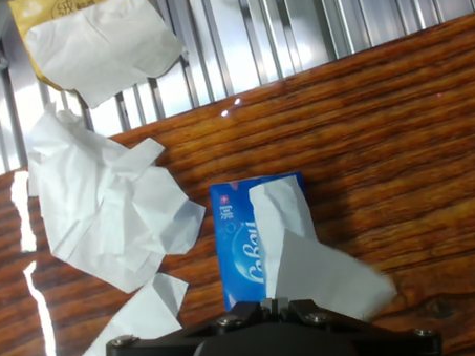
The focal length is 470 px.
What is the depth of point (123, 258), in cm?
49.4
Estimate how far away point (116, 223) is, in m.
0.477
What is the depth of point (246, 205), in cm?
45.9
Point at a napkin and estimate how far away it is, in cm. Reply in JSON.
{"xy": [108, 45], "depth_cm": 47.0}
